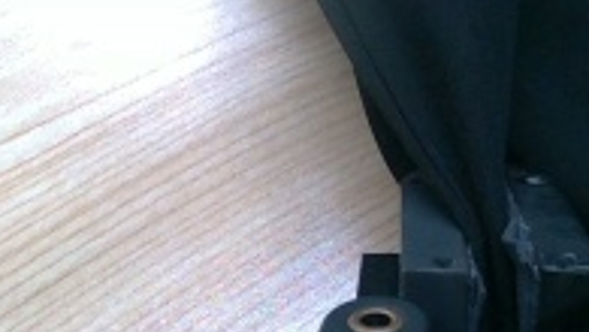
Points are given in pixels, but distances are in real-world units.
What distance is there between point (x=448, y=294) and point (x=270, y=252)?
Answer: Roughly 4.9 cm.
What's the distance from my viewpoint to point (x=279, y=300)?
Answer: Close to 11.3 cm.
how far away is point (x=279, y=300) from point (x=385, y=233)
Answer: I'd say 2.2 cm.
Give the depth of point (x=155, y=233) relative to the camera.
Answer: 12.4 cm, roughly.
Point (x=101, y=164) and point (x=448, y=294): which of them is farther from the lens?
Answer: Point (x=101, y=164).
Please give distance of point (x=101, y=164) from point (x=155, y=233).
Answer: About 2.0 cm, straight-line.
